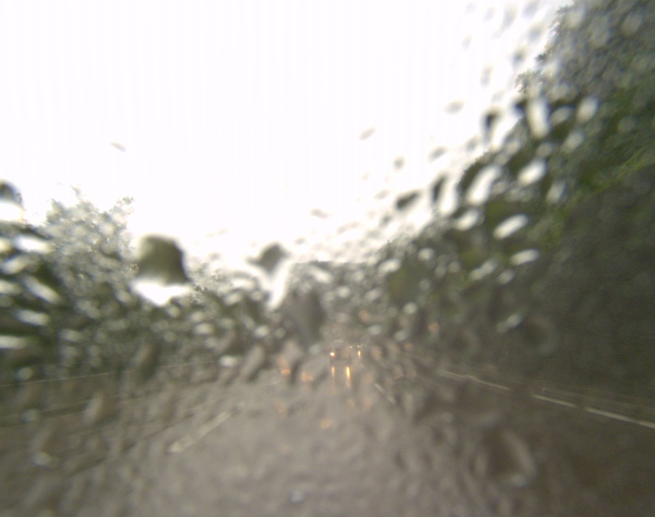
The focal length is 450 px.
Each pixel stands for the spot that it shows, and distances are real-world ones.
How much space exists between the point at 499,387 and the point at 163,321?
20.5 m

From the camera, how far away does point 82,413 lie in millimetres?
11228

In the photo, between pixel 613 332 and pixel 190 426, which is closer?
pixel 190 426

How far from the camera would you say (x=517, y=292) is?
19940mm

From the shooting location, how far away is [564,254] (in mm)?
16545

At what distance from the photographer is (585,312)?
1379cm

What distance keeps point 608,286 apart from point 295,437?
10538 millimetres

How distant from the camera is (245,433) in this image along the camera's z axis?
26.4 ft

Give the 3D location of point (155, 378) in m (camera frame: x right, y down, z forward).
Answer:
(-6.72, 4.69, 16.68)

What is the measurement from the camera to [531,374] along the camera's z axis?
15934mm

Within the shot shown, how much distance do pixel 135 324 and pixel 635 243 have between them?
25.5 m

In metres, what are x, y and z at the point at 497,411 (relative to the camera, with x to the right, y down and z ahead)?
(3.87, 3.49, 9.80)

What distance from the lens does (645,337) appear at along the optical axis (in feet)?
35.1

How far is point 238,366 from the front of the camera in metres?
26.1

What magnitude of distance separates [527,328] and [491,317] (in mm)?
5188

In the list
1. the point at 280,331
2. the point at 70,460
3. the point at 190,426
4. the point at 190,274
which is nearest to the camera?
the point at 70,460

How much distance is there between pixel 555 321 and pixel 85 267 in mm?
18300

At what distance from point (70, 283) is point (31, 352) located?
4.68 metres

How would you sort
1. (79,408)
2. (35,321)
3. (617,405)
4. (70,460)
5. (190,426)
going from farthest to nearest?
1. (35,321)
2. (79,408)
3. (617,405)
4. (190,426)
5. (70,460)

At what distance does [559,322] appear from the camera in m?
15.2

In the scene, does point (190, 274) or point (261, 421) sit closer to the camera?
point (261, 421)

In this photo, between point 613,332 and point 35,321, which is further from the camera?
point 35,321

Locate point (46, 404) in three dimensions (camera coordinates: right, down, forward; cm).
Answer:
(-746, 385, 1113)
